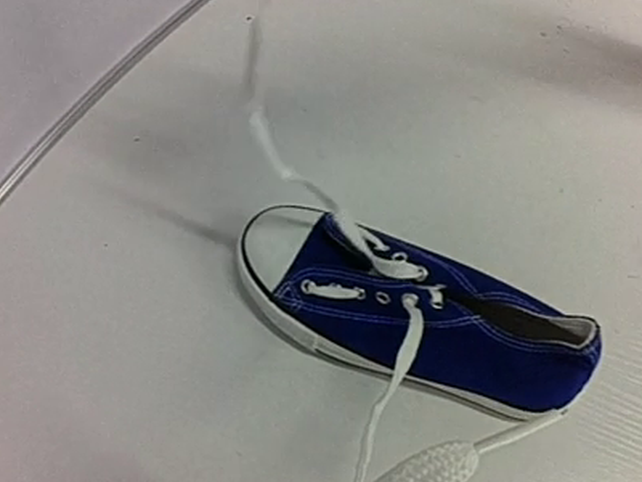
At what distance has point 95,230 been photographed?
45.8 cm

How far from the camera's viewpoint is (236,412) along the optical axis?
34.9 cm

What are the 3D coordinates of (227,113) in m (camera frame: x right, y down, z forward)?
(-0.092, -0.122, 0.514)

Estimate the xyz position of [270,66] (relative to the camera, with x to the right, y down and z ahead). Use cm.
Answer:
(-5.4, -17.9, 54.5)

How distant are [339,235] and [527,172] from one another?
177 millimetres

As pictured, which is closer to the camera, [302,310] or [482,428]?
[482,428]

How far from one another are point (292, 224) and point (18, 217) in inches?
11.99

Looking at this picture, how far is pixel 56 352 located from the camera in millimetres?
397

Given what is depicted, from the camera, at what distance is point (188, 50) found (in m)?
0.59

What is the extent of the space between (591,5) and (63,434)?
67.9 centimetres

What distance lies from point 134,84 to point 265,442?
0.42 metres

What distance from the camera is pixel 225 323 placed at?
1.270ft

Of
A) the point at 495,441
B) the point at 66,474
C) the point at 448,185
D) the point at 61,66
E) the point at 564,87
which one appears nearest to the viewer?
the point at 495,441

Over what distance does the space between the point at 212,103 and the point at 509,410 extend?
39.3 cm

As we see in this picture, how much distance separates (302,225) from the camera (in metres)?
0.37

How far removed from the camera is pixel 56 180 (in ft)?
1.66

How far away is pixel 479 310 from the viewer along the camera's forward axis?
314 mm

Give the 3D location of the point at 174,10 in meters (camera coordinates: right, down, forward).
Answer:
(-0.197, -0.298, 0.656)

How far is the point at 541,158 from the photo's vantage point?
0.43m

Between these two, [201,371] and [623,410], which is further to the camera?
[201,371]

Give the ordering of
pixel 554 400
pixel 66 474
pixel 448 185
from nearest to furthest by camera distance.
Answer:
pixel 554 400 < pixel 66 474 < pixel 448 185

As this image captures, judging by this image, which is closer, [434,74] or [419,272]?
[419,272]

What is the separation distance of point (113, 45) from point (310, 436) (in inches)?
20.09
